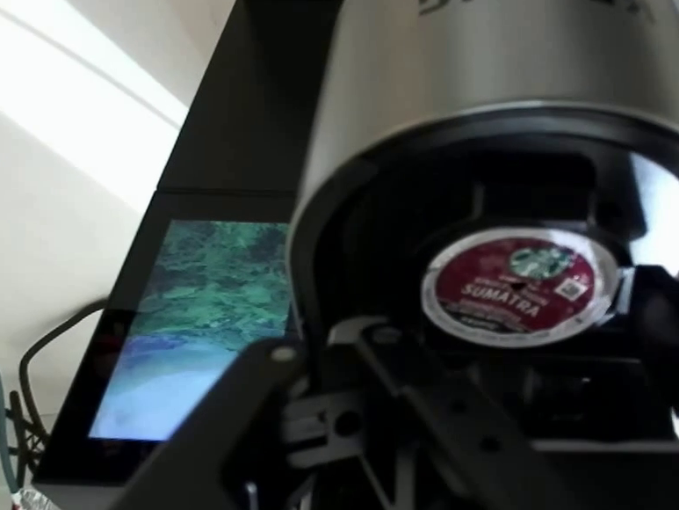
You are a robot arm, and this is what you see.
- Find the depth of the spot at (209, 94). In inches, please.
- Depth: 12.7 in.
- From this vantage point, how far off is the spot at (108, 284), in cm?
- I'd say 70.1 cm.
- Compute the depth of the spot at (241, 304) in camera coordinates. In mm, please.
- Depth: 242 mm.
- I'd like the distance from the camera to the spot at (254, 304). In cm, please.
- I'd estimate 24.2 cm.
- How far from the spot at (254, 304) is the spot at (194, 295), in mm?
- Around 23 mm.
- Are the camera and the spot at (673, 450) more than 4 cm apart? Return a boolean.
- True
